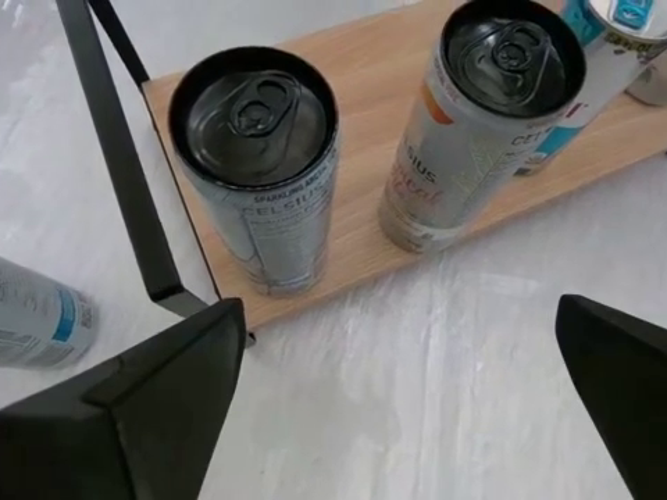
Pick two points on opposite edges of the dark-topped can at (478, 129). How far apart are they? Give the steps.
True size ~ 5.0 cm
Edges: (416, 102), (531, 152)
Size in pixels = sqrt((531 - 416)**2 + (152 - 102)**2) = 125 px
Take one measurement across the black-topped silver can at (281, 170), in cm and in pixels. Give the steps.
True size ~ 4.7 cm
Edges: (187, 173), (335, 169)
Size in pixels = sqrt((335 - 187)**2 + (173 - 169)**2) = 148 px
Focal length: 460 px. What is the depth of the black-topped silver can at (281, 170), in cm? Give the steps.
Depth = focal length * true size / size in pixels = 460 * 4.7 / 148 = 14.6 cm
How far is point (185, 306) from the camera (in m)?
0.17
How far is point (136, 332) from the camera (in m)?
0.31
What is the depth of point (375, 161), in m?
0.31
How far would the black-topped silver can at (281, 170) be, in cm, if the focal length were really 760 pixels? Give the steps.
Depth = focal length * true size / size in pixels = 760 * 4.7 / 148 = 24.1 cm
